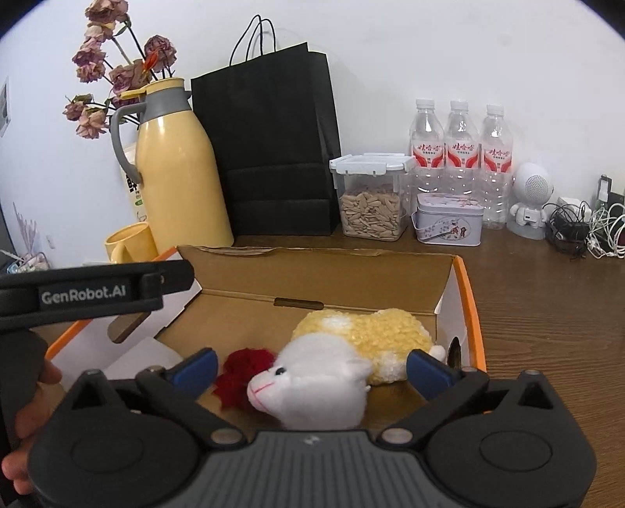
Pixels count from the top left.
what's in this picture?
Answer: a gripper reaches toward soft plush toys in an open cardboard box on a wooden table, with bottles, a jug and a black bag behind it.
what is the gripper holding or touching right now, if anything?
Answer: nothing clearly, it's open around a white plush toy
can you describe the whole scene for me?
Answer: a dark wooden table stands against a white wall, with an open cardboard box holding white, yellow and dark red plush items near the gripper. behind the box are a yellow jug, a black paper bag, a clear container, a small tin and three clear bottles. dried-looking flowers are on the left, and a small white camera-like device and some cables are on the right.
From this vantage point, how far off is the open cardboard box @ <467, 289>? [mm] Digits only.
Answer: 192
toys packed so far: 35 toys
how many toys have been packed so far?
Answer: 35 toys
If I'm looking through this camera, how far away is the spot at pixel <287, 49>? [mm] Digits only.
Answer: 340
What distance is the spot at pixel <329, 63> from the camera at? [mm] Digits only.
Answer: 429
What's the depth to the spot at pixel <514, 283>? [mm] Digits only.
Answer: 310
